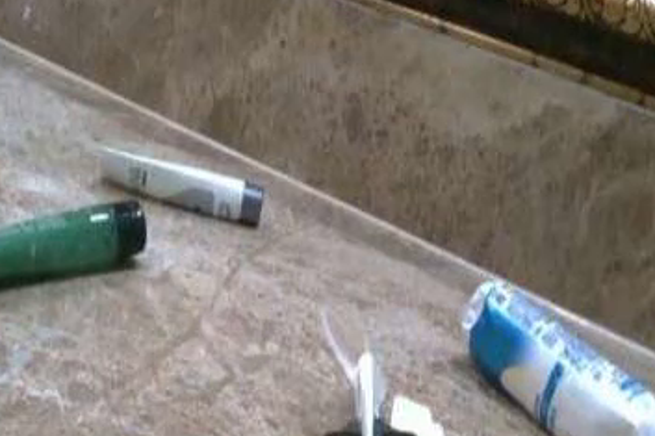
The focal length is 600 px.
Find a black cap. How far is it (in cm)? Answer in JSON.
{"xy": [128, 212], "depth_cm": 33.2}
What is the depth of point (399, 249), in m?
0.46
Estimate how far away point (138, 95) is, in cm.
57.6
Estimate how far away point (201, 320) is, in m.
0.32
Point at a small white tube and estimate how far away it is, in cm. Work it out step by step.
Pixel: (197, 190)
Opposite edges: (100, 165), (260, 205)
Span in pixels = sqrt((260 - 100)^2 + (205 - 165)^2) = 165 px
True span ≈ 11.2 cm
Distance = focal length * true span / span in pixels = 600 * 11.2 / 165 = 40.7 cm
